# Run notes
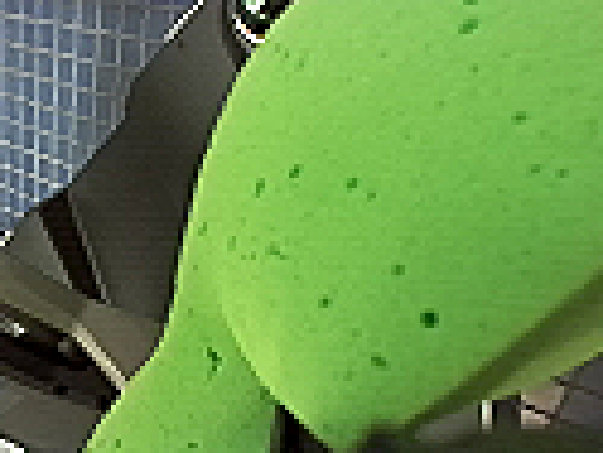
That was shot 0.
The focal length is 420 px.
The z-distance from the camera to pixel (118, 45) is 69.6 cm.
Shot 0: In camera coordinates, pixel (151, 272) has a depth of 43.3 cm.
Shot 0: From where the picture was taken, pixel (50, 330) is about 29.0 cm away.
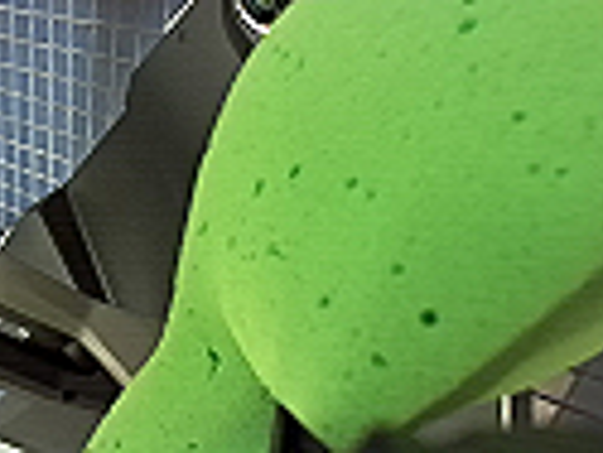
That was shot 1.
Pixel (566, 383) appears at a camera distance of 58.5 cm.
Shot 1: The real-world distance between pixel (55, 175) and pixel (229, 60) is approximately 64.9 cm.
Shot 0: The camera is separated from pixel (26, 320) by 27.4 cm.
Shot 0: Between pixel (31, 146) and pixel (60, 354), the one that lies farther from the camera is pixel (31, 146).
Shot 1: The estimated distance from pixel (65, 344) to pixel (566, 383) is 60.4 cm.
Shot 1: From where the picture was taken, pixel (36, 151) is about 80.7 cm away.
